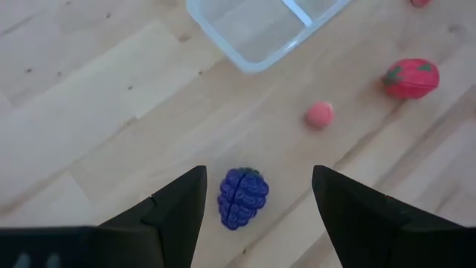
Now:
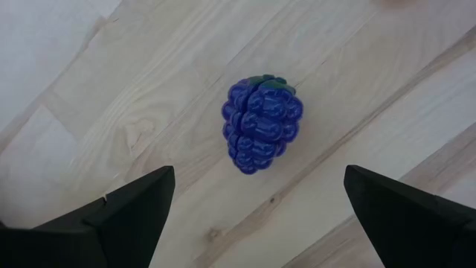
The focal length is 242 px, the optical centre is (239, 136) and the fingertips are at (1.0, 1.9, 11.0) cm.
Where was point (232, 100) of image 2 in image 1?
[229, 182]
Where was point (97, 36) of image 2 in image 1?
[128, 129]
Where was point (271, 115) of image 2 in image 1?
[252, 191]
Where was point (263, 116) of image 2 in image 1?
[248, 192]
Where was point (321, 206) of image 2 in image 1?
[276, 255]
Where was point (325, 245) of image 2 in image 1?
out of view
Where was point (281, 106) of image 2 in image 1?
[258, 187]
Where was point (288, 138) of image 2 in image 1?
[260, 206]
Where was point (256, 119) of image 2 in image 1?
[244, 194]
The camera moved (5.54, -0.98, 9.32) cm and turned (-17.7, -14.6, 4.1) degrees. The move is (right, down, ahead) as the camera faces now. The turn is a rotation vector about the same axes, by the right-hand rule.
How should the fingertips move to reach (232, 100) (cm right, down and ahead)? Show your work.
Same point in image 1: (229, 182)
Lens distortion: small
Corrected for the turn = (229, 182) rotated by (17.7, 14.6, -4.1) degrees = (292, 105)
Disparity in x = 292 − 232 = 60 px
Pixels from centre = 292 − 239 = 53 px
Depth = (focal length × move right − pixels from centre × move ahead) ÷ disparity = (242 × 5.54 − 53 × 9.32) ÷ 60 = (1340.68 − 493.96) ÷ 60 = 846.72 ÷ 60 = 14.1 cm
Right of the camera = (x − centre x) × depth ÷ focal length = (232 − 239) × 14.1 ÷ 242 = -0.4 cm
Down from the camera = (y − centre y) × depth ÷ focal length = (100 − 136) × 14.1 ÷ 242 = -2.1 cm
Offset = (right, down, depth) − fingertips = (-0.4, -2.1, 14.1) − (1.0, 1.9, 11.0) = (-1.4, -4.0, 3.1) cm
Is that point where the fingertips would close? no
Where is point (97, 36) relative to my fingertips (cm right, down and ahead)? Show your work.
Same point in image 1: (128, 129)
Lens distortion: small
Corrected for the turn = (128, 129) rotated by (17.7, 14.6, -4.1) degrees = (190, 60)
Disparity in x = 190 − 97 = 93 px
Pixels from centre = 190 − 239 = -49 px
Depth = (focal length × move right − pixels from centre × move ahead) ÷ disparity = (242 × 5.54 − (-49) × 9.32) ÷ 93 = (1340.68 − (-456.68)) ÷ 93 = 1797.36 ÷ 93 = 19.3 cm
Right of the camera ≈ -11.5 cm
Down from the camera ≈ -8.1 cm
Offset = (right, down, depth) − fingertips = (-11.5, -8.1, 19.3) − (1.0, 1.9, 11.0) = (-12.5, -10.0, 8.3) cm
Is that point where the fingertips would close? no
